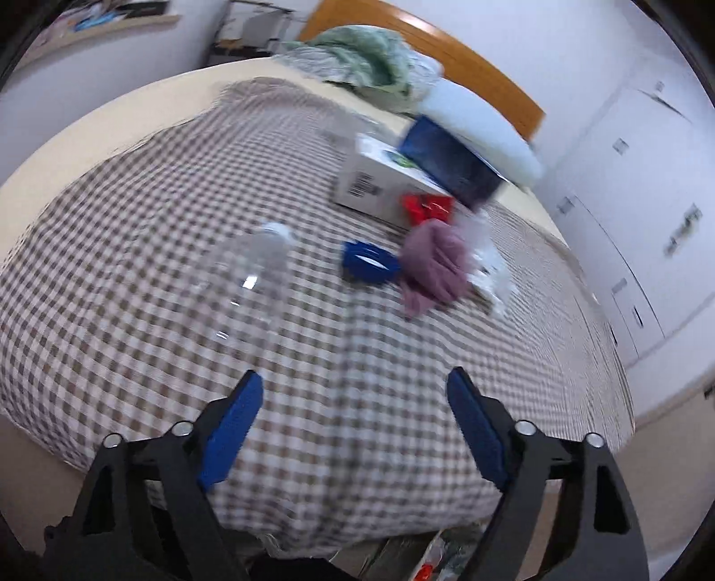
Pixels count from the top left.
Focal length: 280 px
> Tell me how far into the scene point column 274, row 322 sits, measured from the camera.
Point column 274, row 322 sits about 0.185 m away.
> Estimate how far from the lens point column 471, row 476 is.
I'd estimate 0.184 m.
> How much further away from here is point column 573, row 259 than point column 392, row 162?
It's 0.560 m deeper.
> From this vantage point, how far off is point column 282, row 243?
0.230 m, roughly.
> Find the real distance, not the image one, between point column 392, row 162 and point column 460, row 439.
Looks like 0.283 m.
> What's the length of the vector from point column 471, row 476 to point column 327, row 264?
Around 0.226 m, point to point.
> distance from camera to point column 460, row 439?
0.198 m, roughly.
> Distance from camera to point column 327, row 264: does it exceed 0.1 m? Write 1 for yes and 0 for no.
1
